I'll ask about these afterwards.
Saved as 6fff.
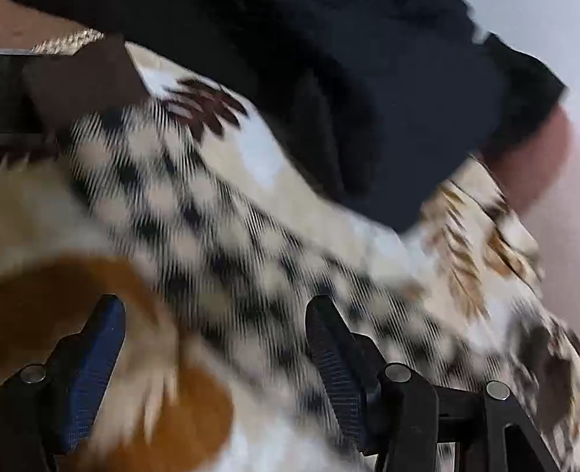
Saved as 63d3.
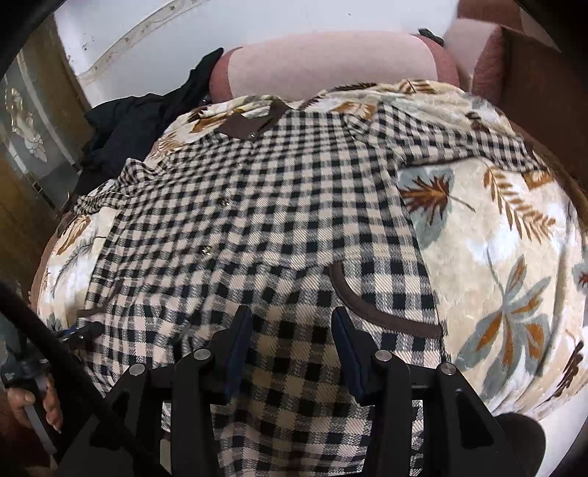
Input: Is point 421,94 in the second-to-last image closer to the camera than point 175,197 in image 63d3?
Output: Yep
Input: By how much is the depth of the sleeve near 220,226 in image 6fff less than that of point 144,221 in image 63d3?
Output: 10.7 cm
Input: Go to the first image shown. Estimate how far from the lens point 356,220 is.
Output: 27.1 cm
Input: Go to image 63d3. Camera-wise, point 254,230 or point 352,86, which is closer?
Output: Point 254,230
